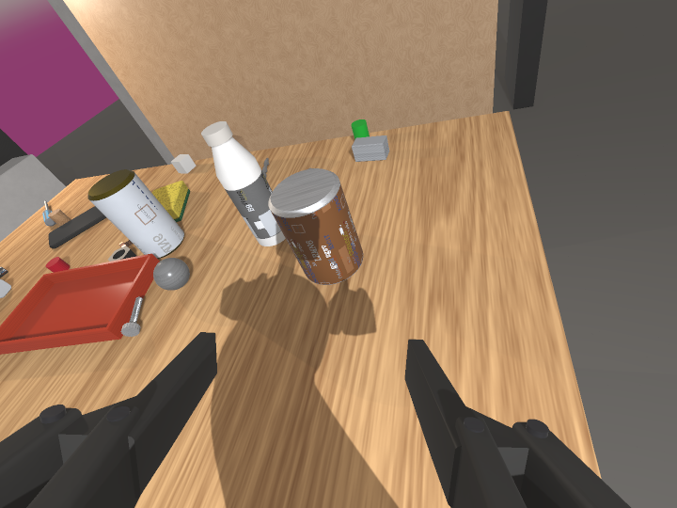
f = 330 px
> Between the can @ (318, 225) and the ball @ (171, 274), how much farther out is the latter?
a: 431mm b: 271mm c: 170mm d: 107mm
d: 107mm
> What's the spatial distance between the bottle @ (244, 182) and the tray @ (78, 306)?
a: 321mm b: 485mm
a: 321mm
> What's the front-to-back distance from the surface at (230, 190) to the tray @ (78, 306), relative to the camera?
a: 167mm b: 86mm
b: 86mm
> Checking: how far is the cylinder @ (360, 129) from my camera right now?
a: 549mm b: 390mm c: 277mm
a: 549mm
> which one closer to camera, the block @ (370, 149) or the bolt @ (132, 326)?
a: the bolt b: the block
a: the bolt
